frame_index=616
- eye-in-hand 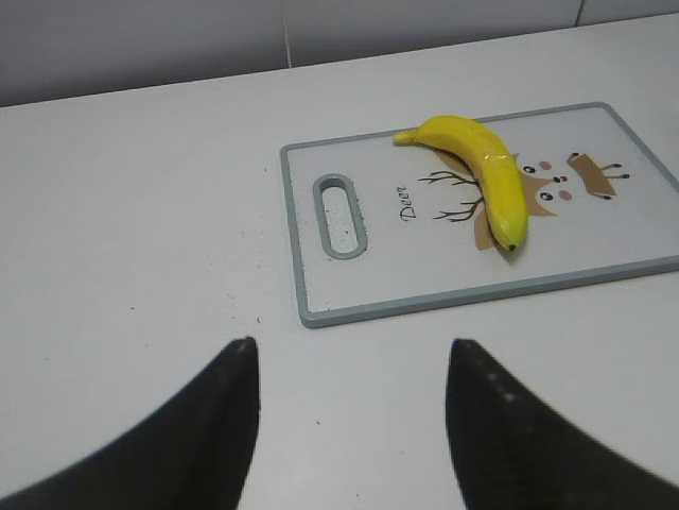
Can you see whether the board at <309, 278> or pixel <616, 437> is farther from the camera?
The board at <309, 278>
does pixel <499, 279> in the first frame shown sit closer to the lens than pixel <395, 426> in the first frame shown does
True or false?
False
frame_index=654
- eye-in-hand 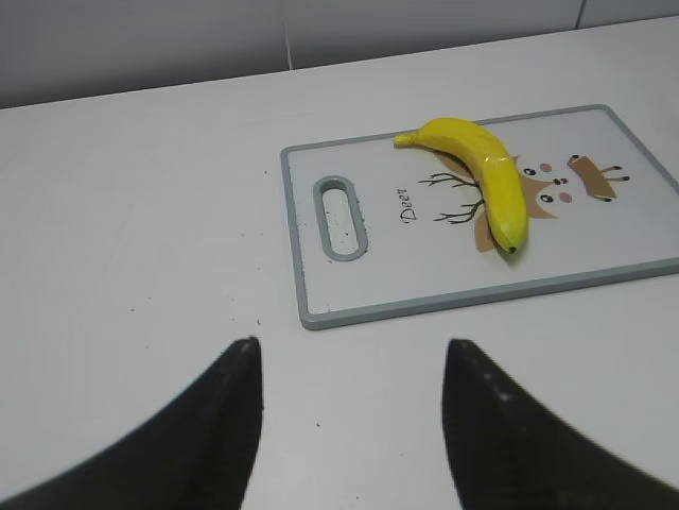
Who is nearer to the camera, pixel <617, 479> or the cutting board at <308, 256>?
Pixel <617, 479>
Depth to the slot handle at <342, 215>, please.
50.1 cm
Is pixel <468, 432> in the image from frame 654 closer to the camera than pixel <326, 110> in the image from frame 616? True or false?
True
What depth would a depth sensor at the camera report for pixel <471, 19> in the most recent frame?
71.0 cm
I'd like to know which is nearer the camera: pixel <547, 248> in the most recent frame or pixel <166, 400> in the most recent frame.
Pixel <166, 400> in the most recent frame
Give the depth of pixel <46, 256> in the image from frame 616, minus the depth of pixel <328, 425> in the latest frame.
11.7 cm
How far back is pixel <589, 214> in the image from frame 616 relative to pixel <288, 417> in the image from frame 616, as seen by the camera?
11.3 cm
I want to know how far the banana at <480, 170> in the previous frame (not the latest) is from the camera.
49.4 cm
